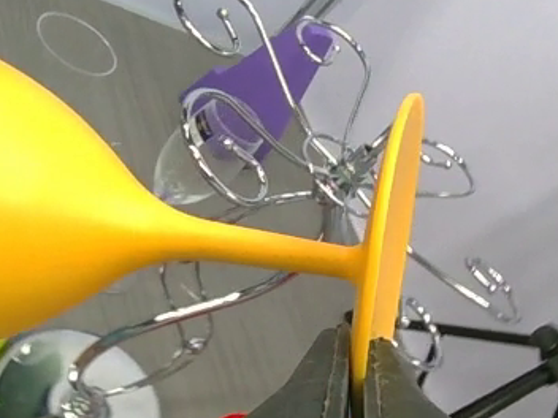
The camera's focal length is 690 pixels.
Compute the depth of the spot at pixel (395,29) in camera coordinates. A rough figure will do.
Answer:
The depth is 102 centimeters.
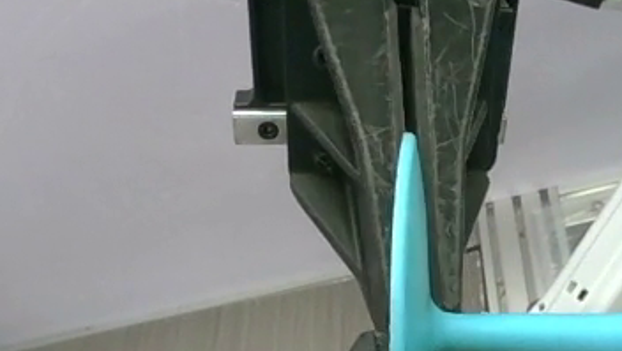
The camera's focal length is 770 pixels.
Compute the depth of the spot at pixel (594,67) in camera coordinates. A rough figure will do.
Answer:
The depth is 70 centimeters.
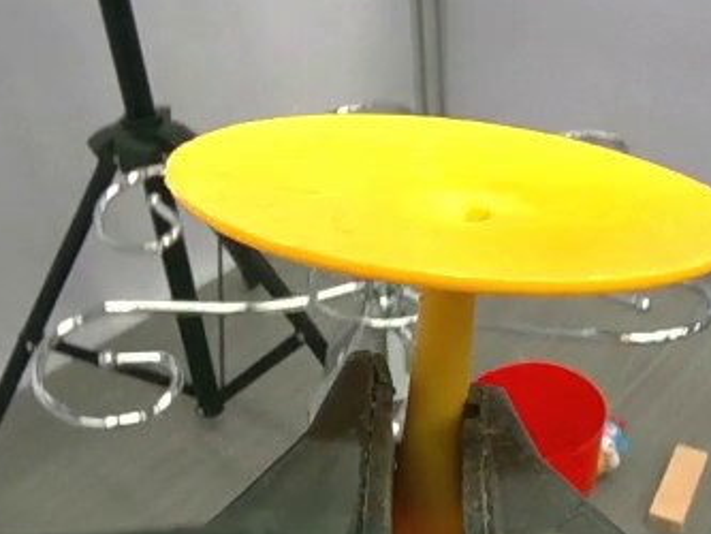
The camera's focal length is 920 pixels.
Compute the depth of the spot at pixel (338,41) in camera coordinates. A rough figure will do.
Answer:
The depth is 100 centimeters.
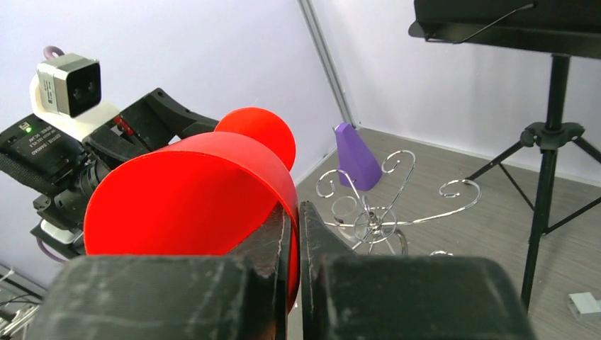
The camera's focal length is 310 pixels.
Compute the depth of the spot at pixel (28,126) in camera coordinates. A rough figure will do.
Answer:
The depth is 28 centimeters.
